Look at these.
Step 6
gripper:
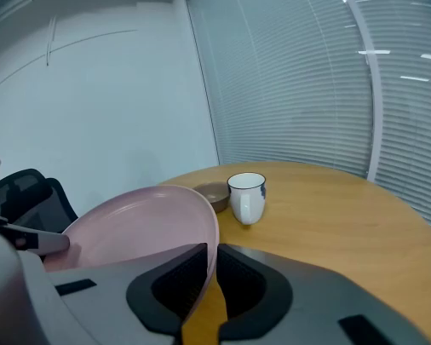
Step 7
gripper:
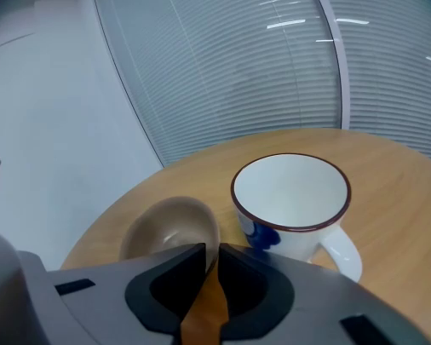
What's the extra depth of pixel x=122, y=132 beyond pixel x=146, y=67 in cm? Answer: 16.8
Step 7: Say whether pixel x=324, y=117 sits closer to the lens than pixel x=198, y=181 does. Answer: no
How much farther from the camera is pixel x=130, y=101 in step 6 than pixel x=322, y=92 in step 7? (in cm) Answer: 54.4
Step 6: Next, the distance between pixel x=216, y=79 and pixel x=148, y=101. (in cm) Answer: 56.4
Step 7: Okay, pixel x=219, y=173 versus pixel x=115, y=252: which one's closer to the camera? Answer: pixel x=115, y=252
